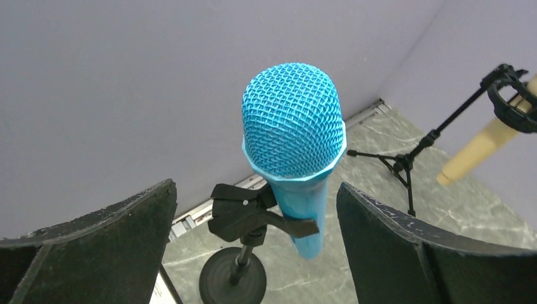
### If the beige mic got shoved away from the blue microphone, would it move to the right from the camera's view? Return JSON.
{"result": "yes"}

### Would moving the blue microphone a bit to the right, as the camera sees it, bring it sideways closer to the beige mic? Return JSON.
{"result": "yes"}

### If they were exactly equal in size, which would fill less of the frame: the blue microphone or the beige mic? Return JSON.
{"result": "the beige mic"}

